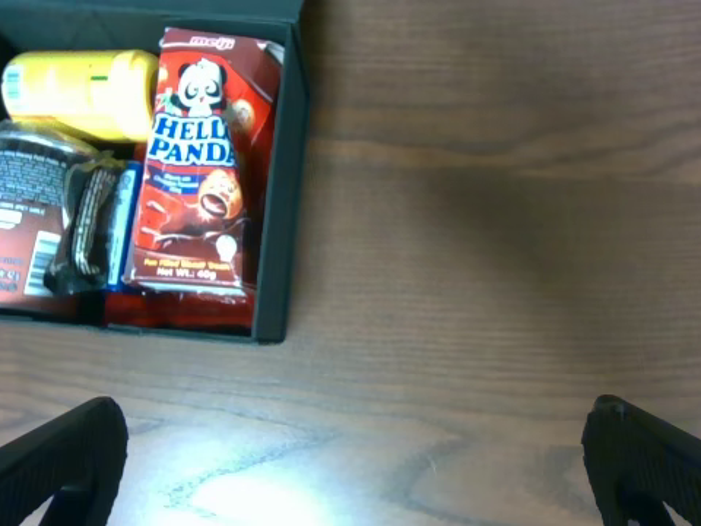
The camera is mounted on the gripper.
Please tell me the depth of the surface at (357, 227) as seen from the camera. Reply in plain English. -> Roughly 12.9 inches from the viewpoint.
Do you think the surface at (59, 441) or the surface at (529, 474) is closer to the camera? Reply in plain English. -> It looks like the surface at (59, 441) is nearer.
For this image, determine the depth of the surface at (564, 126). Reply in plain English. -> Maybe 13.2 inches.
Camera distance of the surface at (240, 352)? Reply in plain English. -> The surface at (240, 352) sits about 12.4 inches away.
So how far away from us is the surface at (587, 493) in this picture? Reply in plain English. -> 11.7 inches from the camera.
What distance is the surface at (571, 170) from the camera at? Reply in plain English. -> Roughly 13.0 inches from the viewpoint.
